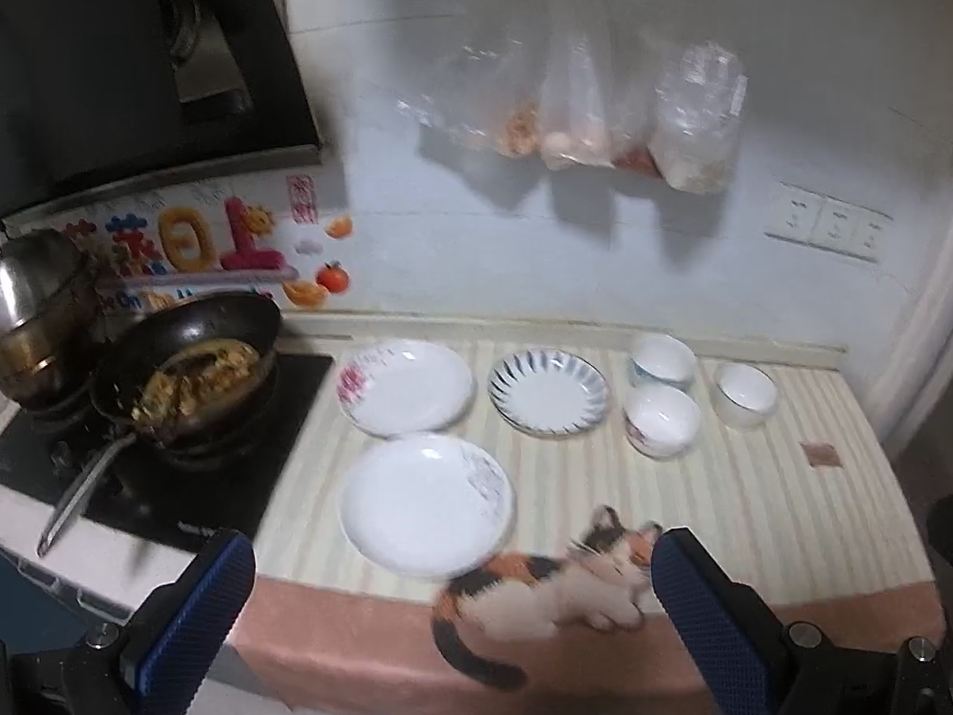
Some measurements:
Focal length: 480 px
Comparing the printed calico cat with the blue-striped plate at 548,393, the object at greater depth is the blue-striped plate.
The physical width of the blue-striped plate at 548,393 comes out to 19.9 cm.
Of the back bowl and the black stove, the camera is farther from the back bowl.
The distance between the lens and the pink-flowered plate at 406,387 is 79.1 cm.
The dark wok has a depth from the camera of 71.0 cm.
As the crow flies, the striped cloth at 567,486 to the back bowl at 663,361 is 28.6 cm.
